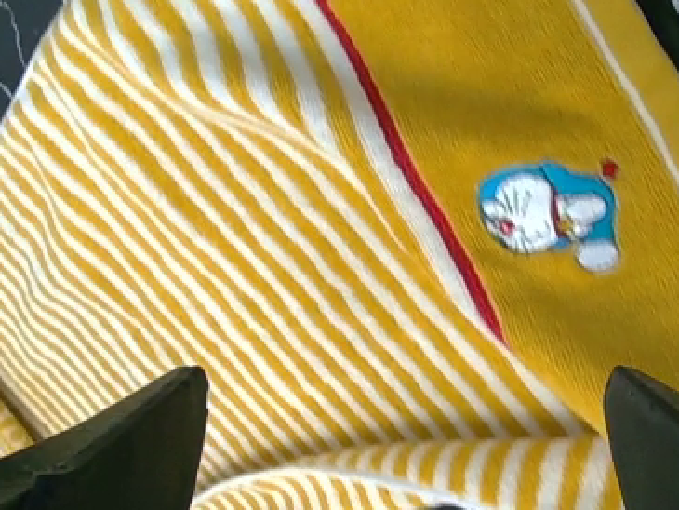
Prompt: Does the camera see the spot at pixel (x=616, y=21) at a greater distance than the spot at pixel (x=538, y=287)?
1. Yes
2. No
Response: 2.

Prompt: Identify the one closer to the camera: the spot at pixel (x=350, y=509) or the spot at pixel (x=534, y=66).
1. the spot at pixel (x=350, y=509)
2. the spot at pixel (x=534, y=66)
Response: 2.

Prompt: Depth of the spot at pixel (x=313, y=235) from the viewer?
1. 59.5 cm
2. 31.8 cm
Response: 2.

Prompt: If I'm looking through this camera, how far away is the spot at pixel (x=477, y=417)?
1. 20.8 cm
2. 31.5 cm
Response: 2.

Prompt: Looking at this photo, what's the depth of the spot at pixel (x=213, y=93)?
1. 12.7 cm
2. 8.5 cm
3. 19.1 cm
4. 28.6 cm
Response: 4.

